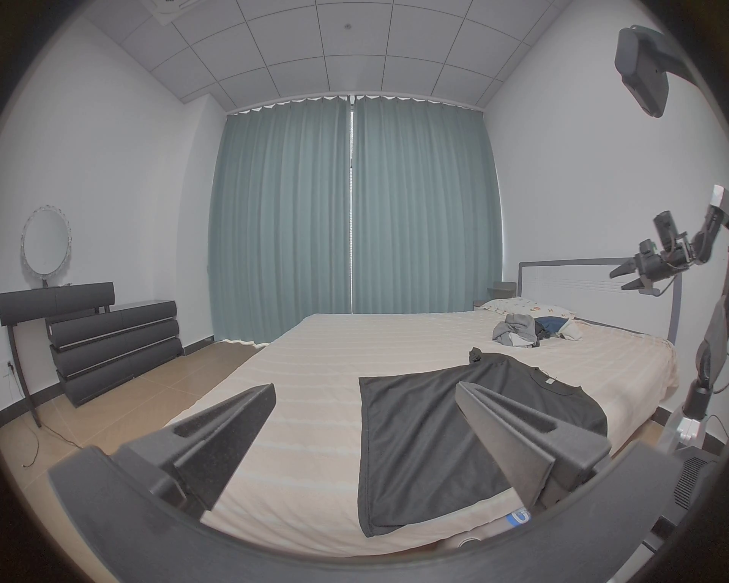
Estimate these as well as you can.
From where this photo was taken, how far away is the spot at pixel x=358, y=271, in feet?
6.3
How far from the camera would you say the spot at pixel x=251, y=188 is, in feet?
6.0
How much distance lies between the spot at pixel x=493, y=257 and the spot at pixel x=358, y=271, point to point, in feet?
5.0
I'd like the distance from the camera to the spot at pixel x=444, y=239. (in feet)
6.3
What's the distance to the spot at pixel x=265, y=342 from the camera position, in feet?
6.5
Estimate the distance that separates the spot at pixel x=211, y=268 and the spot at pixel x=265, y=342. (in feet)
3.4
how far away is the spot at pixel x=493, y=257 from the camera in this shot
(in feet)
6.4
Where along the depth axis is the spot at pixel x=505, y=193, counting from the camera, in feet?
5.8
